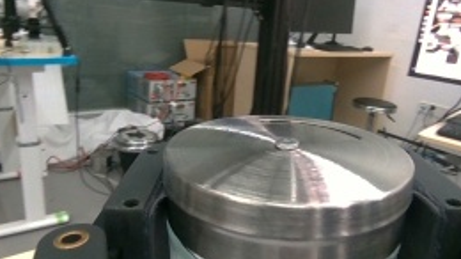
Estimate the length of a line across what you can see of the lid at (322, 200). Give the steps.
Physical size ≈ 4.8 cm
Edges: (171, 200), (408, 200)
Apparent size = 408 - 171 = 237 px
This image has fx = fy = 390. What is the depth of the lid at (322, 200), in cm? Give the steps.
Distance from the camera = focal length * physical size / apparent size = 390 * 4.8 / 237 = 7.9 cm
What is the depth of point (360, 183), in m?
0.07
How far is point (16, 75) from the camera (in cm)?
146.5
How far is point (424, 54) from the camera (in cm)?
153.8
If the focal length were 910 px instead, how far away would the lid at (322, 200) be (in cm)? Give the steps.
Distance from the camera = focal length * physical size / apparent size = 910 * 4.8 / 237 = 18.4 cm
